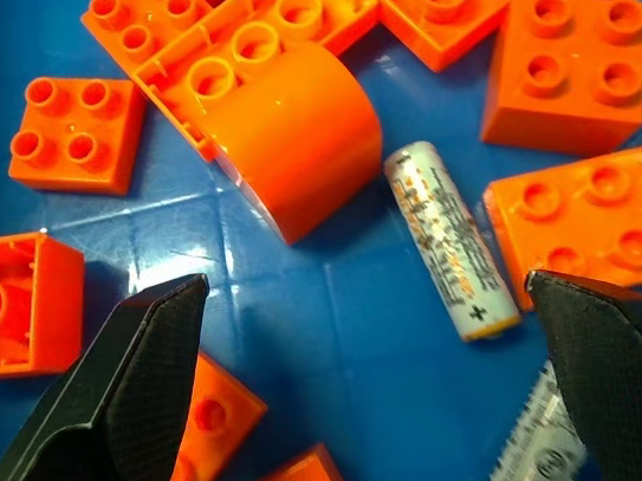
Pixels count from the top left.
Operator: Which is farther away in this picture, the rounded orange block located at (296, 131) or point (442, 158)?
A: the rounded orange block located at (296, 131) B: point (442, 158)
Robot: B
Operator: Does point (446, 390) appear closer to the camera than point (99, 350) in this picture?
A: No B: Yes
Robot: A
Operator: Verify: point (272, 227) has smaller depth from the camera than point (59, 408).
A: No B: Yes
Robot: A
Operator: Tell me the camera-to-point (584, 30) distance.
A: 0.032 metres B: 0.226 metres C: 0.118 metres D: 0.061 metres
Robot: C
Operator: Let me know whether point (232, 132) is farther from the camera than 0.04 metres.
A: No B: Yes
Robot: B
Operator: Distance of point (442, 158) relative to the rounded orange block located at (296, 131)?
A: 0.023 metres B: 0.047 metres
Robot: B
